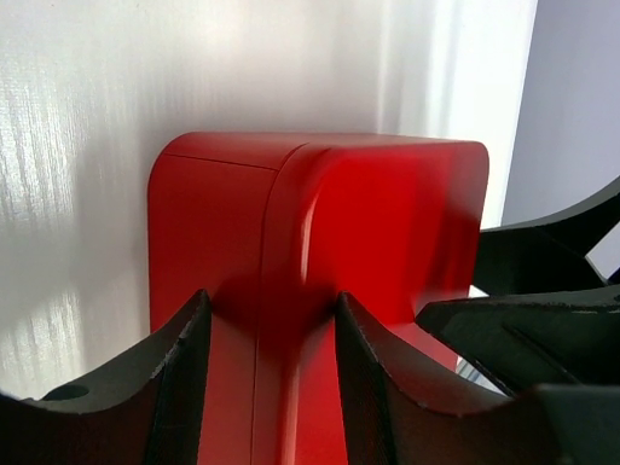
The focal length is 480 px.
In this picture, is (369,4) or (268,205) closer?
(268,205)

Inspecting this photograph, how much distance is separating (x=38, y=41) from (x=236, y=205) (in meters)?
0.065

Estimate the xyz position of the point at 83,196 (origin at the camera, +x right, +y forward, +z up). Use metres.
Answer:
(-0.066, 0.135, 0.011)

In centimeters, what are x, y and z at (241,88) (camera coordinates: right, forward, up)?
(-2.6, 18.1, 5.5)

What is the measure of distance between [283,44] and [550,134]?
0.581 metres

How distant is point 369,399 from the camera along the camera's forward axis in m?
0.072

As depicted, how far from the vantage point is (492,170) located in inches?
19.88

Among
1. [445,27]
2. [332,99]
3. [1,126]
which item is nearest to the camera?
[1,126]

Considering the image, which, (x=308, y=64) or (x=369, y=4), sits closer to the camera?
(x=308, y=64)

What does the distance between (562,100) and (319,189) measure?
64.0 cm

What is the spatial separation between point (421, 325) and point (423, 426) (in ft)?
0.617

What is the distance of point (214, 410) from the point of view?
63mm

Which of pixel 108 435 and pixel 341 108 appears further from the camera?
pixel 341 108

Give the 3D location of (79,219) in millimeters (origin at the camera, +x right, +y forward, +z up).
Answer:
(-68, 135, 4)

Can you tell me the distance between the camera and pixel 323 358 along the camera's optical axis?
94 mm

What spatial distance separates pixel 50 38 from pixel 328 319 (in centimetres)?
10.8

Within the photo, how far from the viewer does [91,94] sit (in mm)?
132

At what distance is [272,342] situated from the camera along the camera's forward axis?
0.132 meters

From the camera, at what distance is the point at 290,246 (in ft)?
0.410

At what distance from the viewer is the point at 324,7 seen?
0.213m

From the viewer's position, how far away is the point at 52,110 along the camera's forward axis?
0.405ft

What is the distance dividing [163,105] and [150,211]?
1.37 inches

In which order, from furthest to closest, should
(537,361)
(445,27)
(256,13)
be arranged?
(445,27) → (537,361) → (256,13)
